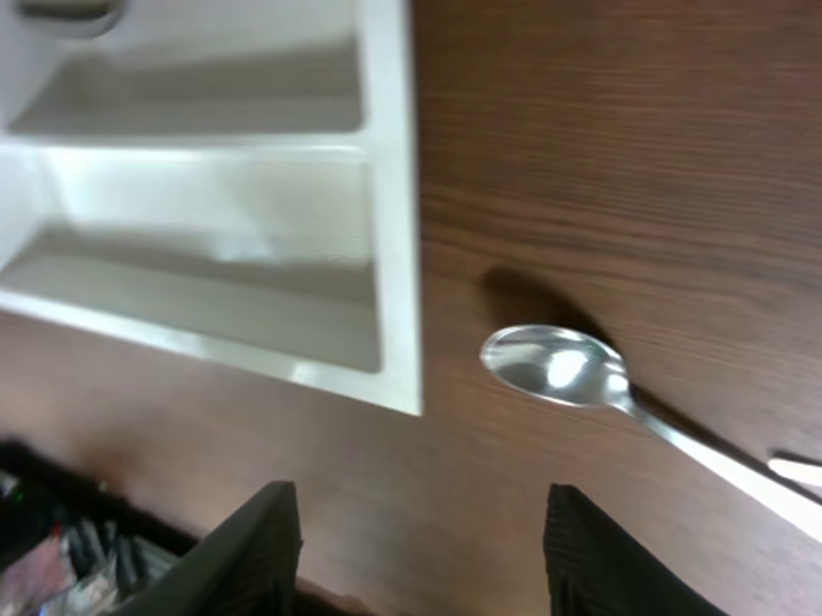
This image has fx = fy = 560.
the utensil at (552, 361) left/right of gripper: right
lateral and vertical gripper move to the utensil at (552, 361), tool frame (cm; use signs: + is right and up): (5.9, -5.4)
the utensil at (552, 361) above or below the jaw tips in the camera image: above
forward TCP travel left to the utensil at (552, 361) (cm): 14.3
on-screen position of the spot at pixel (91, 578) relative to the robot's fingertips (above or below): below
